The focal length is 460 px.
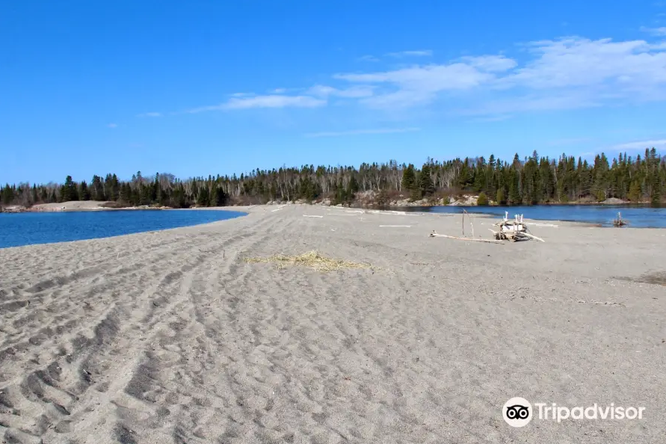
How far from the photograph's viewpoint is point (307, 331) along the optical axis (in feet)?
26.0

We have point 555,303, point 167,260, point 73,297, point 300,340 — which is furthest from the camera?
point 167,260

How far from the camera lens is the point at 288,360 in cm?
650

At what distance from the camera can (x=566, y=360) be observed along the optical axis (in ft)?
23.2

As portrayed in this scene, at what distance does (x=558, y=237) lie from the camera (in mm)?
28420

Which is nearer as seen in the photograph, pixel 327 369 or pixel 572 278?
pixel 327 369

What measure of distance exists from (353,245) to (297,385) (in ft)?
50.4

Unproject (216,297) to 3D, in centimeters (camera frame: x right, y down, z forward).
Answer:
(-248, 160, 983)

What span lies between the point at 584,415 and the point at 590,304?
21.0ft

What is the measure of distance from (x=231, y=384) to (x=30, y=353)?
105 inches

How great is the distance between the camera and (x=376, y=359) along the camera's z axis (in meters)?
6.78

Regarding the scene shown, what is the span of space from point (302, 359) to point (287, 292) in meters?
4.16

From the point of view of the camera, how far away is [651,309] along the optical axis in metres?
10.6

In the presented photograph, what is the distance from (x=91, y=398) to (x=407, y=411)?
3412 mm

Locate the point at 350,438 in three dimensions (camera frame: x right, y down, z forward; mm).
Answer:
(176, 2117, 4522)

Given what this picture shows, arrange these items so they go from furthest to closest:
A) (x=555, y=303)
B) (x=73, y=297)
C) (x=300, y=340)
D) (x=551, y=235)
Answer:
(x=551, y=235) → (x=555, y=303) → (x=73, y=297) → (x=300, y=340)

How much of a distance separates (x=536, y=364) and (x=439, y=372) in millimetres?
1630

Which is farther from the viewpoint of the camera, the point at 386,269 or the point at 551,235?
the point at 551,235

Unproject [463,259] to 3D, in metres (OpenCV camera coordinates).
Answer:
(5.13, 1.48, 18.11)

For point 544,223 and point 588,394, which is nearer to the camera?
point 588,394

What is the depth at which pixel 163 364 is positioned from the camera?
5.99 meters

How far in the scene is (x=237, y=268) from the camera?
13.3m

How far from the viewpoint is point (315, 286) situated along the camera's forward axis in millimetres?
11441
